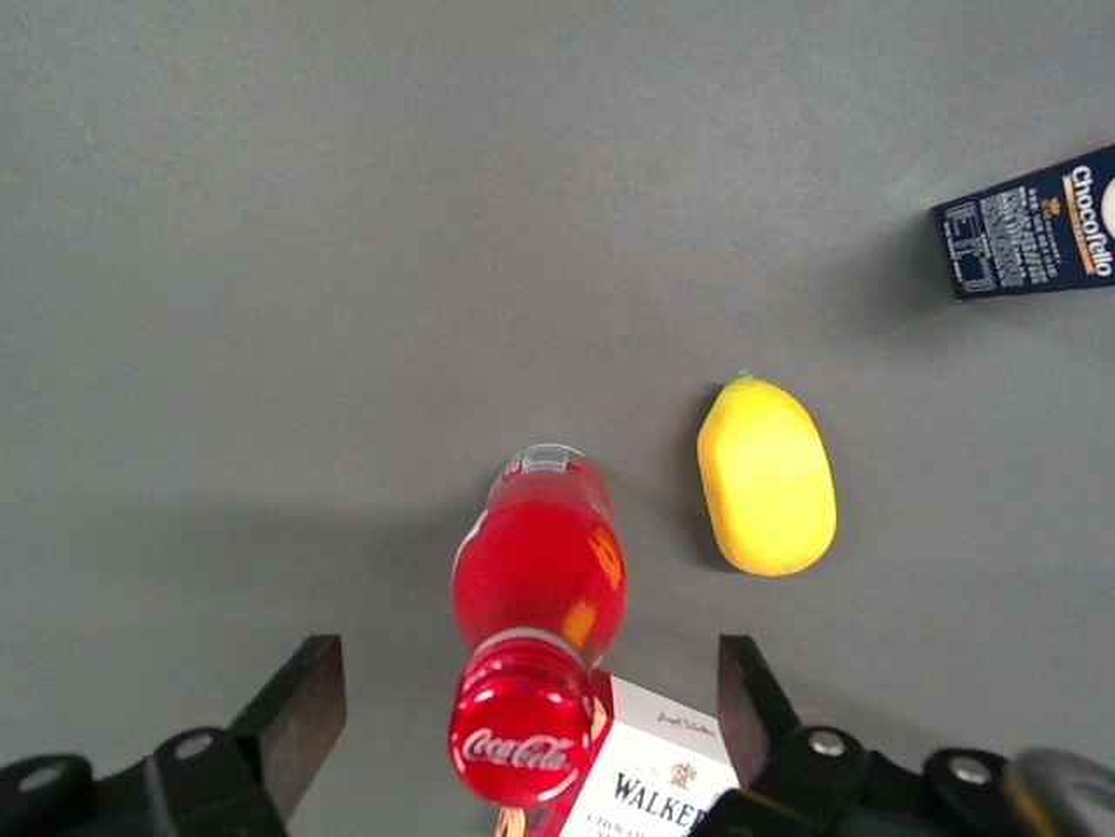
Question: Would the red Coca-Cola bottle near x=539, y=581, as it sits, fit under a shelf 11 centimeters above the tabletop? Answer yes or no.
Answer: no

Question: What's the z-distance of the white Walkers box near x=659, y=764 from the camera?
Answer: approx. 28.1 centimeters

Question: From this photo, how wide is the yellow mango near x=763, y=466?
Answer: approx. 4.9 centimeters

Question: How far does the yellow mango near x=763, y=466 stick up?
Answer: approx. 4.7 centimeters

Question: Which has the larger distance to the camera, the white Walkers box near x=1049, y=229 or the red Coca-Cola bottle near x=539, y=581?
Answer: the white Walkers box

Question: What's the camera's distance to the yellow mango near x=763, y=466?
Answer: approx. 26.0 centimeters

